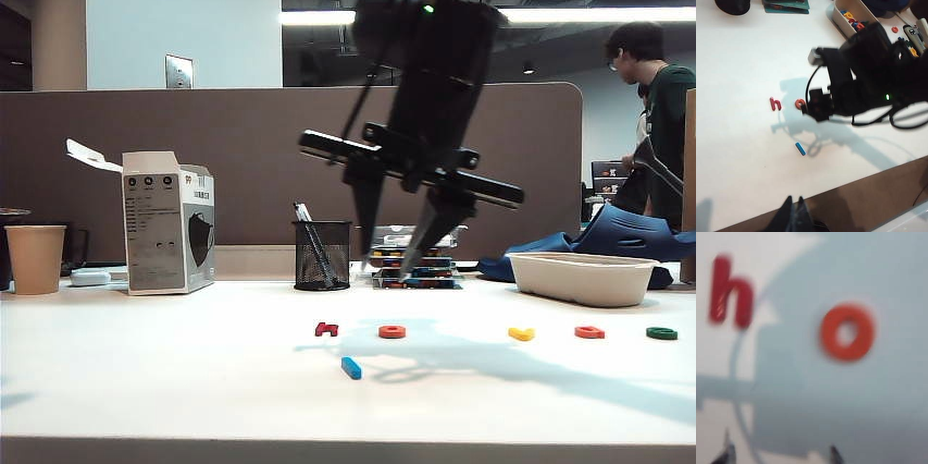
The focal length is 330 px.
Q: closer to camera: pixel (779, 310) or pixel (700, 414)?
A: pixel (779, 310)
Q: How far off is pixel (811, 438) from whoever took this picture? (Unit: cm) Roughly is fine.
A: Looks like 16cm.
Q: is pixel (731, 390) closer than 40cm to the camera
True or false?
A: true
Q: Could you check which is nearer to the camera, pixel (912, 325) or pixel (767, 369)?
A: Pixel (912, 325) is closest.
Q: Estimate the distance between the camera and pixel (778, 287). (Unit: cm) Roughly is fine.
A: About 14cm.
Q: how far between pixel (700, 414) and pixel (912, 325)
(Unit: cm) Roughly is fine.
A: They're about 11cm apart.
